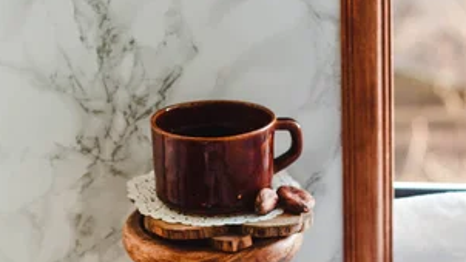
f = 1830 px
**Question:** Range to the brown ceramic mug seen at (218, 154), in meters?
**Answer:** roughly 1.211 m

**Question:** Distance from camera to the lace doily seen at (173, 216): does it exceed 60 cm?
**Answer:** yes

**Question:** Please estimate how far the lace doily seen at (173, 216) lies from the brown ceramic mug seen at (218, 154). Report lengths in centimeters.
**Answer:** roughly 5.5 cm

